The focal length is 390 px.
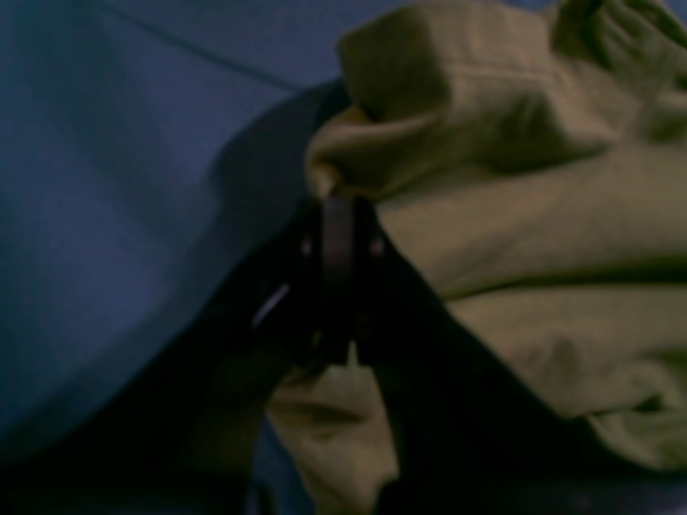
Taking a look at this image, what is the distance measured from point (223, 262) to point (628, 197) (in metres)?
0.16

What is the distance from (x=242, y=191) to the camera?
0.14 meters

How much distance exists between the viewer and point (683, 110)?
0.16 metres

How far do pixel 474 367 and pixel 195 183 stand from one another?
113 mm

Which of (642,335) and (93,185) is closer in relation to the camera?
(93,185)

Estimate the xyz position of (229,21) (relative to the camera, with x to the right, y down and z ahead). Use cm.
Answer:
(-3.9, -8.1, 13.3)

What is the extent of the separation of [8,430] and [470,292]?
0.585ft

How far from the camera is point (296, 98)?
0.14 metres

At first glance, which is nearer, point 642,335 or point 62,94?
point 62,94

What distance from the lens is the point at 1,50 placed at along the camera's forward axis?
4.77 inches

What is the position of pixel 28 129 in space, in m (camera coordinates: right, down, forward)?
(-0.104, -0.042, 0.126)

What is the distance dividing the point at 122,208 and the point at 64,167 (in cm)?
2.3

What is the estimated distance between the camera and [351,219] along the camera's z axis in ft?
0.33

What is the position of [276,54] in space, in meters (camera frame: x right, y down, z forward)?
(-0.024, -0.072, 0.137)

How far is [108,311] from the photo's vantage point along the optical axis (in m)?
0.14

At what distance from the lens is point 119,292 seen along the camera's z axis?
13.7 cm

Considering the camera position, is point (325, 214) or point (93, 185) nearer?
point (325, 214)

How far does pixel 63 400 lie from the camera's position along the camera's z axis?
0.14 m

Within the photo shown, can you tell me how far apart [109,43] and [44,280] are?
0.273 ft

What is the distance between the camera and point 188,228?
0.14 meters

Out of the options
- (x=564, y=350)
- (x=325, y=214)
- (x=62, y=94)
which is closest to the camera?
(x=325, y=214)

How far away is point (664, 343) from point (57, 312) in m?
0.24

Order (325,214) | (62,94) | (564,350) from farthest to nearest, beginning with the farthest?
(564,350)
(62,94)
(325,214)
